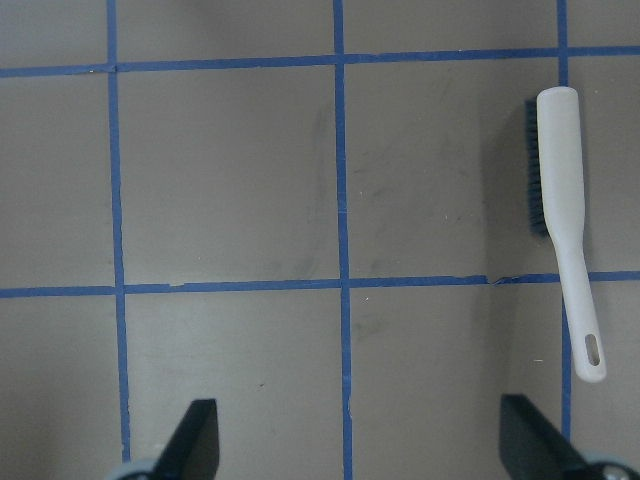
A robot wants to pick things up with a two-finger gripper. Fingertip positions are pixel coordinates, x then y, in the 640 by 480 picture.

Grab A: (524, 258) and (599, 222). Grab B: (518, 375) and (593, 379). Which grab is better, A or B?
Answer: A

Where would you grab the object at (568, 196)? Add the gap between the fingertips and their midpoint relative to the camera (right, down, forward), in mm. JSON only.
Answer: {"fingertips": [[519, 229], [590, 235]], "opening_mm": 72, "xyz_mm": [233, -4, 470]}

